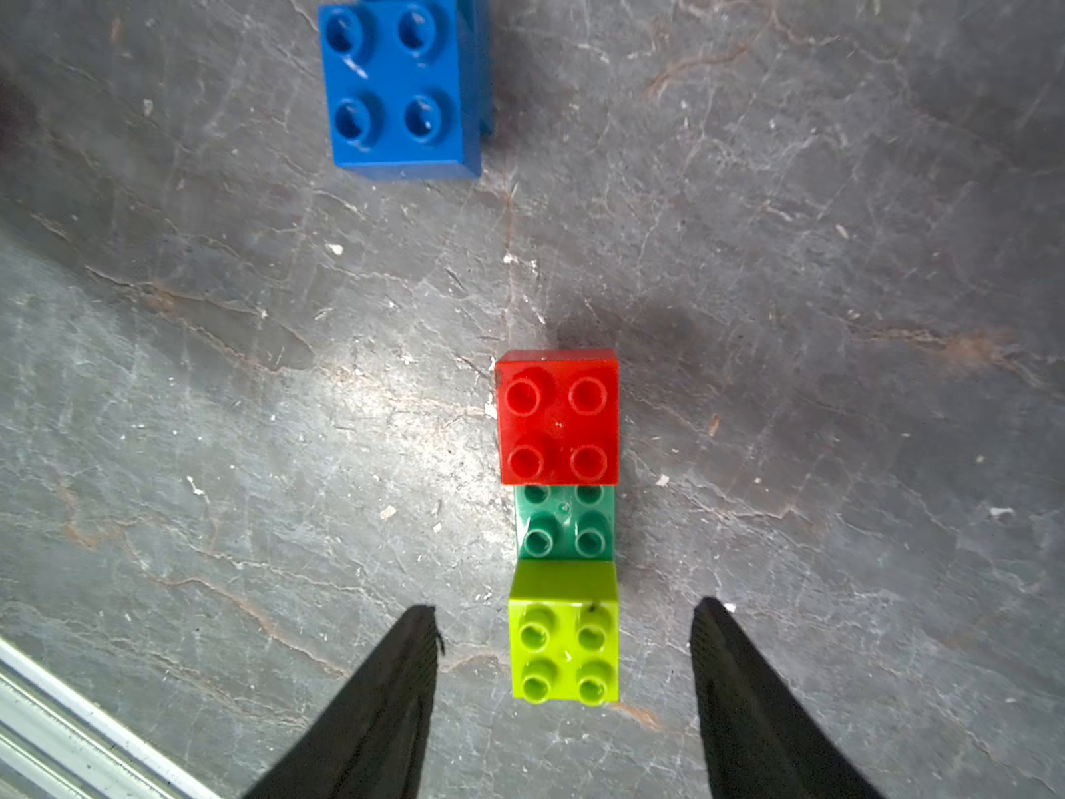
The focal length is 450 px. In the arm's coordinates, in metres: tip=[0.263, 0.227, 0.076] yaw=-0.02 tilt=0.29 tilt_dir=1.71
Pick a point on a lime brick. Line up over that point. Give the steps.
Lime brick: pixel (563, 634)
Spot straight below the gripper: (569, 533)
Gap right in the picture ≈ -0.001 m
Gap up in the picture ≈ -0.020 m
Picture right, in the arm's axes = (cos(yaw), sin(yaw)) = (cos(-0.02), sin(-0.02)) = (1.000, -0.020)
Picture up, in the arm's axes = (-sin(yaw), cos(yaw)) = (0.020, 1.000)
Move = gap right × picture right + gap up × picture up = -0.001 × (1.000, -0.020) + (-0.020) × (0.020, 1.000) = (-0.001, -0.020) m
Target = tip + move = (0.263, 0.227) + (-0.001, -0.020) = (0.262, 0.207) m
Length of the move = √((-0.001)² + (-0.020)²) = 0.02002 m
Lined up before moving (within 0.02 m)? 0.02002 ≥ 0.02, so no
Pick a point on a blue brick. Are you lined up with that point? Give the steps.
Blue brick: pixel (407, 91)
Spot straight below the gripper: (569, 533)
Gap right in the picture ≈ -0.036 m
Gap up in the picture ≈ 0.110 m
Picture right, in the arm's axes = (cos(yaw), sin(yaw)) = (cos(-0.02), sin(-0.02)) = (1.000, -0.020)
Picture up, in the arm's axes = (-sin(yaw), cos(yaw)) = (0.020, 1.000)
Move = gap right × picture right + gap up × picture up = -0.036 × (1.000, -0.020) + 0.110 × (0.020, 1.000) = (-0.034, 0.111) m
Target = tip + move = (0.263, 0.227) + (-0.034, 0.111) = (0.229, 0.338) m
Length of the move = √((-0.034)² + 0.111²) = 0.116 m
Lined up (within 0.02 m)? 0.116 ≥ 0.02, so no
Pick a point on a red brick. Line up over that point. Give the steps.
Red brick: pixel (556, 414)
Spot straight below the gripper: (569, 533)
Gap right in the picture ≈ -0.003 m
Gap up in the picture ≈ 0.041 m
Picture right, in the arm's axes = (cos(yaw), sin(yaw)) = (cos(-0.02), sin(-0.02)) = (1.000, -0.020)
Picture up, in the arm's axes = (-sin(yaw), cos(yaw)) = (0.020, 1.000)
Move = gap right × picture right + gap up × picture up = -0.003 × (1.000, -0.020) + 0.041 × (0.020, 1.000) = (-0.002, 0.041) m
Target = tip + move = (0.263, 0.227) + (-0.002, 0.041) = (0.261, 0.268) m
Length of the move = √((-0.002)² + 0.041²) = 0.041 m
Lined up before moving (within 0.02 m)? 0.041 ≥ 0.02, so no
